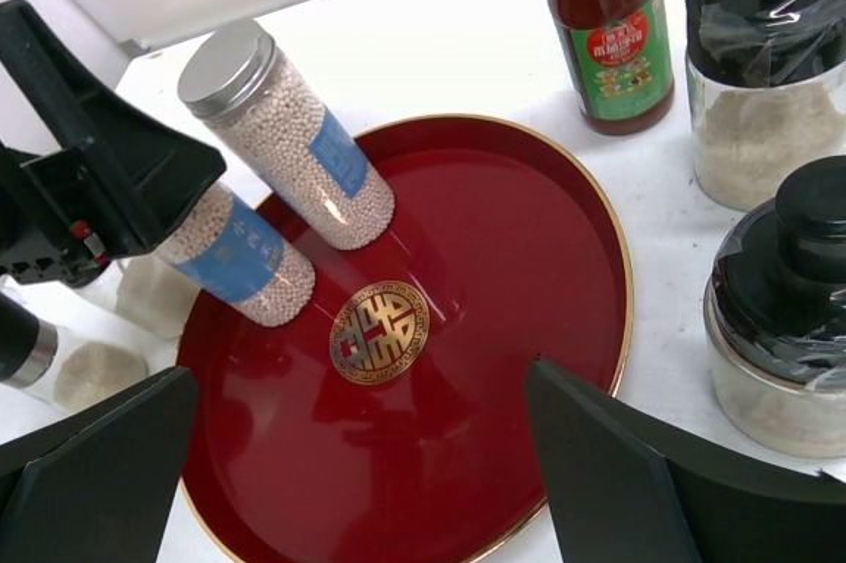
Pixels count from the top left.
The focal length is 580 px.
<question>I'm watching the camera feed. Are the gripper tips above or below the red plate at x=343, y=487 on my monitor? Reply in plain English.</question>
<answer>In the frame, the gripper tips are above the red plate at x=343, y=487.</answer>
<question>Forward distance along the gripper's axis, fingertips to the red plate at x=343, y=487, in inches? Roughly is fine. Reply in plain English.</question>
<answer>Ignoring sideways offset, the red plate at x=343, y=487 is ahead of the fingertips along the gripper's pointing direction by 2 inches.</answer>
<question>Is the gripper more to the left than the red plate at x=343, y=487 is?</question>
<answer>No.</answer>
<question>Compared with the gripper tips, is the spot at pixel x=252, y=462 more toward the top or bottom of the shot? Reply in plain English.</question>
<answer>The spot at pixel x=252, y=462 is closer to the bottom edge than the gripper tips.</answer>
